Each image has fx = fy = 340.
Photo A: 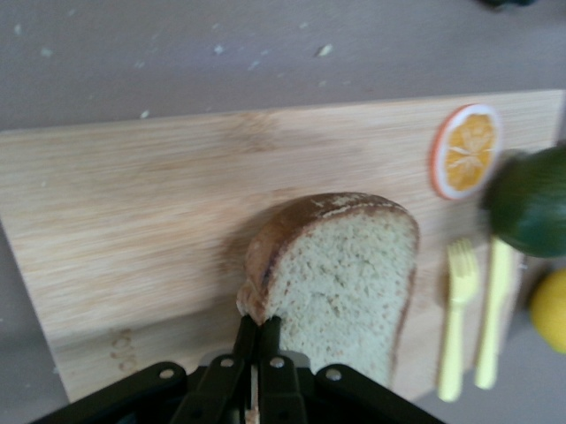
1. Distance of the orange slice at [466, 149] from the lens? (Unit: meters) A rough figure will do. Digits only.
0.20
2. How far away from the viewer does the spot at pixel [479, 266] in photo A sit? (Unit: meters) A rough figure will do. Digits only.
0.26
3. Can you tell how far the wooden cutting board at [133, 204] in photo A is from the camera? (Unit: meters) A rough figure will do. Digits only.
0.14
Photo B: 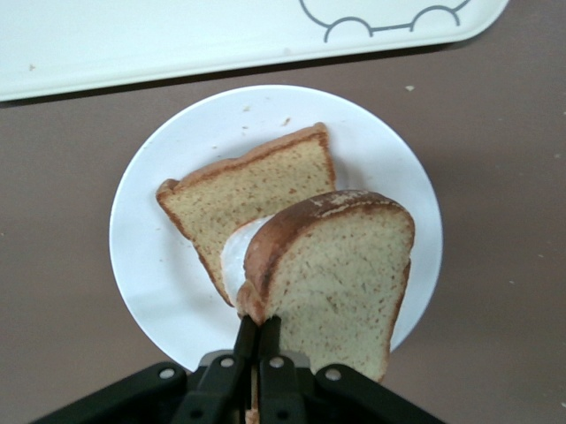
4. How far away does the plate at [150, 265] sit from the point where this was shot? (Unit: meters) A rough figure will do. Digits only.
0.24
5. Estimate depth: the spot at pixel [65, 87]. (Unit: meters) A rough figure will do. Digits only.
0.23
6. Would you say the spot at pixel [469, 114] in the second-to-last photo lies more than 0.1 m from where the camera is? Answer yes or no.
yes
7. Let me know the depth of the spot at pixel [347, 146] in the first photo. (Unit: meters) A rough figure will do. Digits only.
0.17
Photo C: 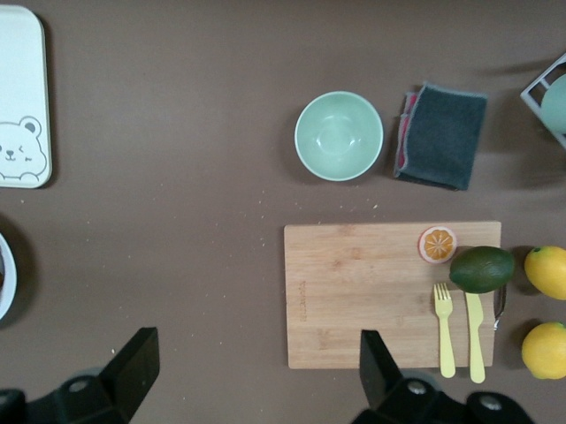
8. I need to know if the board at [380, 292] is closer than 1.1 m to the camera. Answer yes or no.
yes
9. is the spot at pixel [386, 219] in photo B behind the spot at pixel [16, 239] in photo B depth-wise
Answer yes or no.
no
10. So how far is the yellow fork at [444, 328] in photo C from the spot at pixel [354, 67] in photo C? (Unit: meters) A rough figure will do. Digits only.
0.42
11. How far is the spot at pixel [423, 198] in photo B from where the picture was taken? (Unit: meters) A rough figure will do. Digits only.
0.22
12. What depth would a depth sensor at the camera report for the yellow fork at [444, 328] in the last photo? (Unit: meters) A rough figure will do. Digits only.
0.53
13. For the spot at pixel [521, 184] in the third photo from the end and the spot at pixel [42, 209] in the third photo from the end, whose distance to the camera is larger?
spot at pixel [521, 184] in the third photo from the end
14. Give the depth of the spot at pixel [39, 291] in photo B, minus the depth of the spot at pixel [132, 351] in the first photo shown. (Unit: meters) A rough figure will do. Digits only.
0.12
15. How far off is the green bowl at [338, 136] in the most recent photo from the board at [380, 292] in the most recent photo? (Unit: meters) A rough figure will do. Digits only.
0.25
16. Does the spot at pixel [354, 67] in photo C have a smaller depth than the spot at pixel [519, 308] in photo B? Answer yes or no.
no
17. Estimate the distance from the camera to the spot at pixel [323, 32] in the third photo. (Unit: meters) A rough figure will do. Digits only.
0.50
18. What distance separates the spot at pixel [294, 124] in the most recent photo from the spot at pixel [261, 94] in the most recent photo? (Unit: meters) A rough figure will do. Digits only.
0.07
